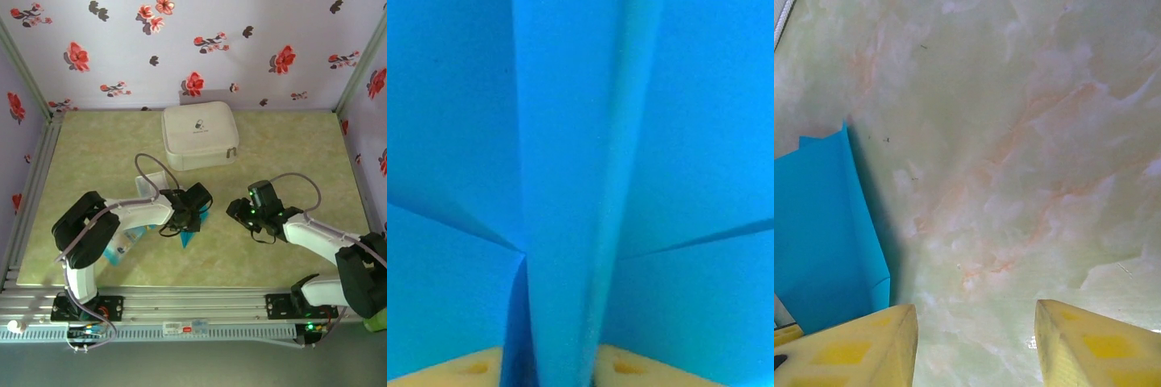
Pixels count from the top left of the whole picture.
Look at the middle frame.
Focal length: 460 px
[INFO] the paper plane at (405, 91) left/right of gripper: left
